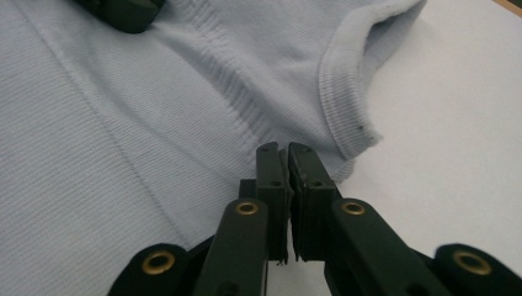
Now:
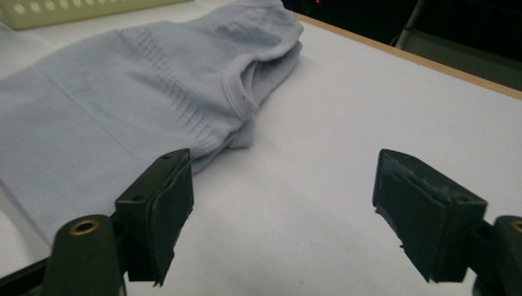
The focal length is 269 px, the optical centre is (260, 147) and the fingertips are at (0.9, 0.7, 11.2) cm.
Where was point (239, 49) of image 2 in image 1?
[346, 1]
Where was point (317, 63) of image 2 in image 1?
[434, 29]
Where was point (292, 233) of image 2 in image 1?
out of view
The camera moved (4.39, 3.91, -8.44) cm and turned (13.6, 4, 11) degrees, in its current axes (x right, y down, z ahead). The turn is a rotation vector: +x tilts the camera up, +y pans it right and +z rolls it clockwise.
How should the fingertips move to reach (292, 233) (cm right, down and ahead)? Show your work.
In image 1: out of view, so can't triangulate
Depth ≈ 16.3 cm
Right of the camera = (x - centre x) * depth / focal length = (292 - 260) * 16.3 / 269 = 1.9 cm
Down from the camera = (y - centre y) * depth / focal length = (233 - 147) * 16.3 / 269 = 5.2 cm
Offset = (right, down, depth) - fingertips = (1.9, 5.2, 16.3) - (0.9, 0.7, 11.2) = (1.0, 4.5, 5.1) cm
Between the fingers? no
